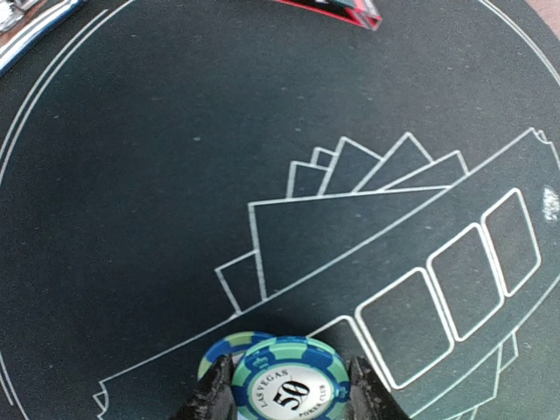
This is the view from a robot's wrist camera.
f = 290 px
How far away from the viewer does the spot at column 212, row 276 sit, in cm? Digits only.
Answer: 10
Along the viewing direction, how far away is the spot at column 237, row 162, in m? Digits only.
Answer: 0.10
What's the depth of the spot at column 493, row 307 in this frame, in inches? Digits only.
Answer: 4
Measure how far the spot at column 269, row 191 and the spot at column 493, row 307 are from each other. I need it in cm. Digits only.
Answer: 12
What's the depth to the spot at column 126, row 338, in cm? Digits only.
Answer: 9
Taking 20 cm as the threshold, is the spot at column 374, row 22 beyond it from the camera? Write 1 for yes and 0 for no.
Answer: 0
